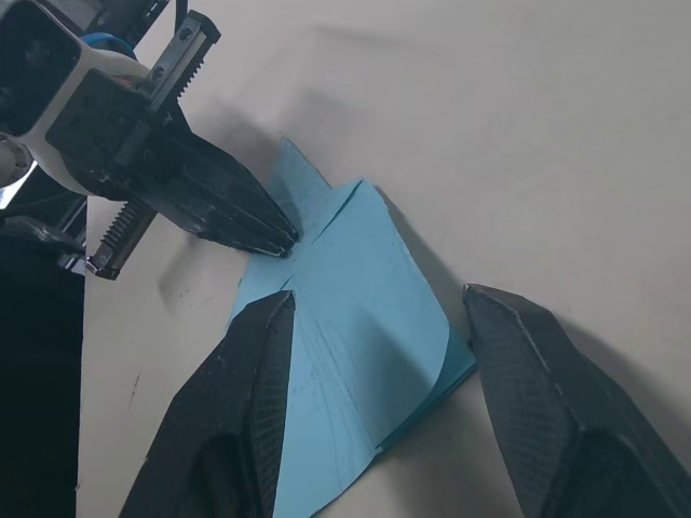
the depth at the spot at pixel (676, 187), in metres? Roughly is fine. 0.09 m
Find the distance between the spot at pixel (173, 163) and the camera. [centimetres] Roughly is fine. 16 cm
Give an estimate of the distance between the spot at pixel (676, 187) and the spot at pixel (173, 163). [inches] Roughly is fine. 6 in
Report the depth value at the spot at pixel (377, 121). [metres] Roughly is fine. 0.16 m
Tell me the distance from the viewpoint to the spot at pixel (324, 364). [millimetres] 123 mm
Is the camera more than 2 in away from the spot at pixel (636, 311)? Yes
